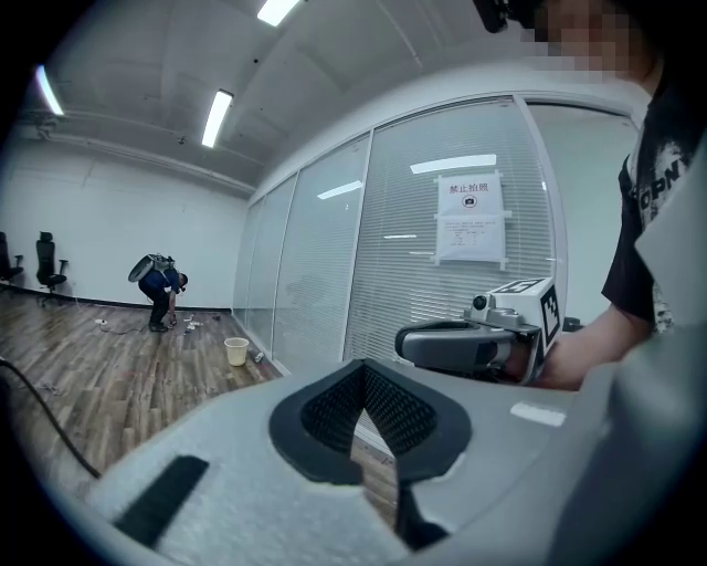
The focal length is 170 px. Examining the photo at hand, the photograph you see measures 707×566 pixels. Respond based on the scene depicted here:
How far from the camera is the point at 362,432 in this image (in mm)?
922

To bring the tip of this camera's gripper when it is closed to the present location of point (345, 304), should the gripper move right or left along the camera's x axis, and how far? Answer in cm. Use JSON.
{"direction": "left", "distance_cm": 10.5}

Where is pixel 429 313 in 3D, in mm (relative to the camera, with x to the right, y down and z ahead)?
(351, 165, 796)

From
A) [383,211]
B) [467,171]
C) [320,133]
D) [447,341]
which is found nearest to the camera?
[447,341]

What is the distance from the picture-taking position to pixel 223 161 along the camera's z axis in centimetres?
246.4

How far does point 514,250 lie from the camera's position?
574 millimetres

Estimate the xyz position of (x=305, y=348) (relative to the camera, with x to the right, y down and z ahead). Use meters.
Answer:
(-0.476, 0.602, 1.376)

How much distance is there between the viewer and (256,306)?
2.138m

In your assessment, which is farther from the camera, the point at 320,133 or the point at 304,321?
the point at 320,133

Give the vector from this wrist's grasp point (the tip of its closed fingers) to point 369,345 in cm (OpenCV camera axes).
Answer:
(5.5, 34.7, 88.0)

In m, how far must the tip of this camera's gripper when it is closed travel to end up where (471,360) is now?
0.083

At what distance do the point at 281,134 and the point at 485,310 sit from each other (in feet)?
12.616

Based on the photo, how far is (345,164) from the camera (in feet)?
4.250

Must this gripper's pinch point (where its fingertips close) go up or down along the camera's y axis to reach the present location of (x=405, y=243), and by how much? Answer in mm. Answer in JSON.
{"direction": "up", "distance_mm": 261}

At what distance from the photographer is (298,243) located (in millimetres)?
1582

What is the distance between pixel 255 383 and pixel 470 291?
72.88 inches

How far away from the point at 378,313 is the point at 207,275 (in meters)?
3.715

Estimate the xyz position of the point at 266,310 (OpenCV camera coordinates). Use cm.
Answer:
(-115.4, 36.7, 191.1)

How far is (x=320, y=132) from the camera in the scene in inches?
65.35

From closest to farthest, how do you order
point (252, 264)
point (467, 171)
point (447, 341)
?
point (447, 341) < point (467, 171) < point (252, 264)

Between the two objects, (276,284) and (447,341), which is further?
(276,284)

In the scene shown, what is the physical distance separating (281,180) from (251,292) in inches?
68.63

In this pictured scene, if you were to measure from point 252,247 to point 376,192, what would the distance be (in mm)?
2419

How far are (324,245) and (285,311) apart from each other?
81.9 cm

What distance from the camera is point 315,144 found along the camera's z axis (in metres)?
1.679

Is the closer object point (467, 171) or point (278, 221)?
point (467, 171)

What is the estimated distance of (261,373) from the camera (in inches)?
57.88
